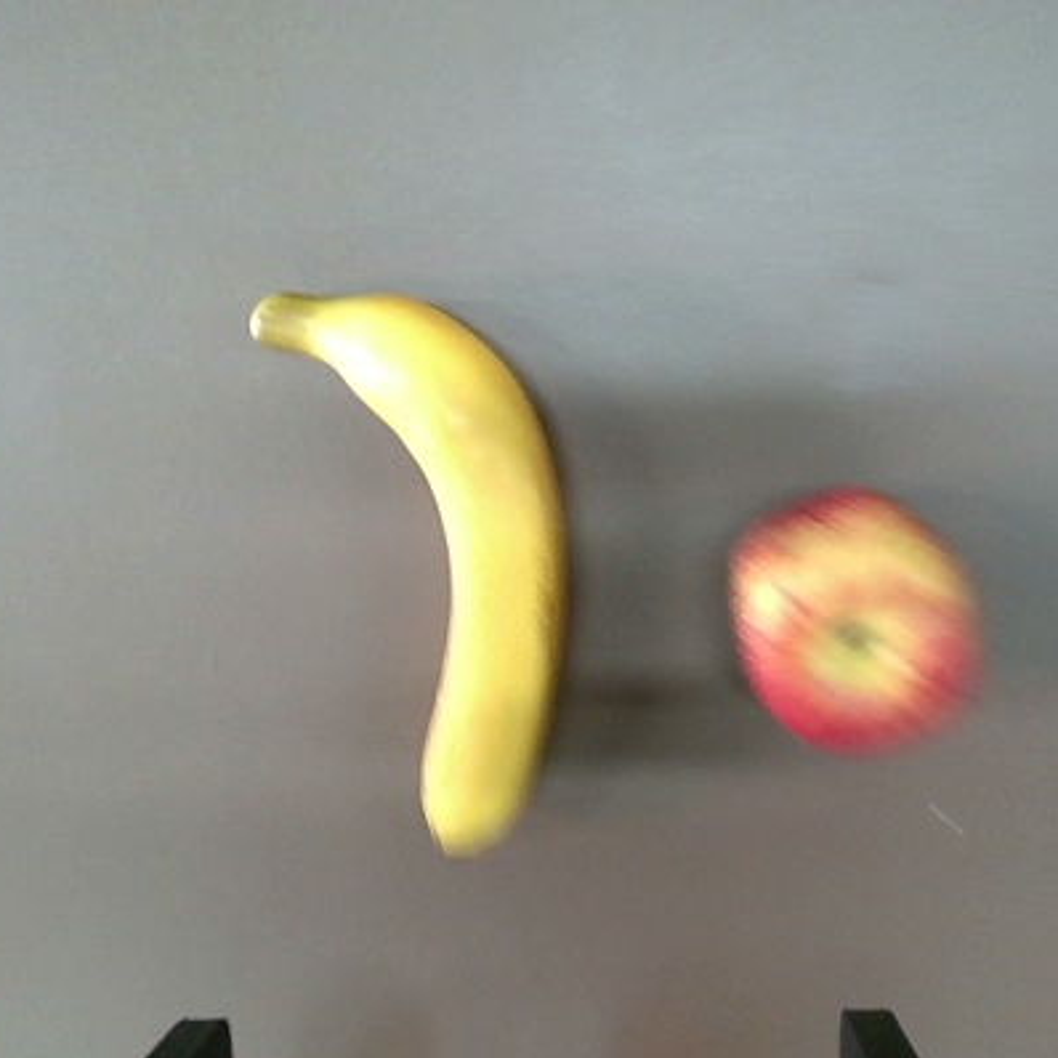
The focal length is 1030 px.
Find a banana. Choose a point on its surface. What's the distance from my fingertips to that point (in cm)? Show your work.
Where the fingertips would meet: pixel (544, 1039), depth ≈ 16.4 cm
Banana: pixel (421, 370), depth ≈ 30.1 cm
Ahead = object depth - fingertip depth = 30.1 - 16.4 = 13.7 cm
Right of the fingertips ≈ -4.5 cm
Down from the fingertips ≈ -14.4 cm
Straight-line distance = √(ahead² + right² + down²) = √(13.7² + (-4.5)² + (-14.4)²) = 20.4 cm
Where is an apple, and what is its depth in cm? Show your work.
Location: (851, 599)
Edges: (739, 658), (969, 582)
Span in the image = √((969 - 739)² + (658 - 582)²) = 242 px
Physical span ≈ 6.8 cm
Depth = focal length · physical span / span in the image = 1030 · 6.8 / 242 = 28.9 cm
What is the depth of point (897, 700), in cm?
29.0
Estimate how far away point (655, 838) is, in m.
0.378
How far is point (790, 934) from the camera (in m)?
0.386
